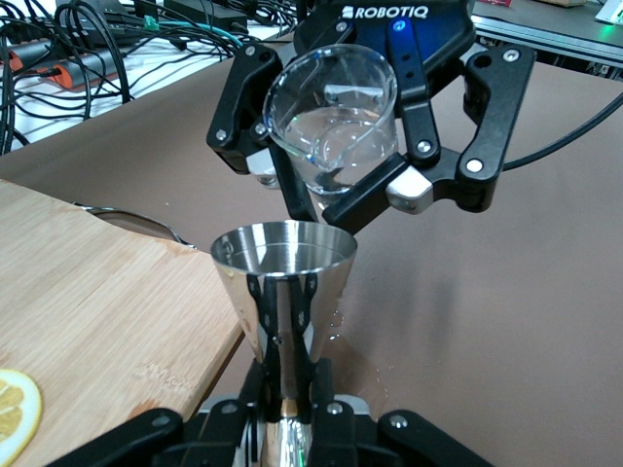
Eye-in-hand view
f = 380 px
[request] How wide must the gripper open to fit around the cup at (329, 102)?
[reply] It's about 5.1 cm across.
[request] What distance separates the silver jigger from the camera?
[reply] 10.8 cm, roughly.
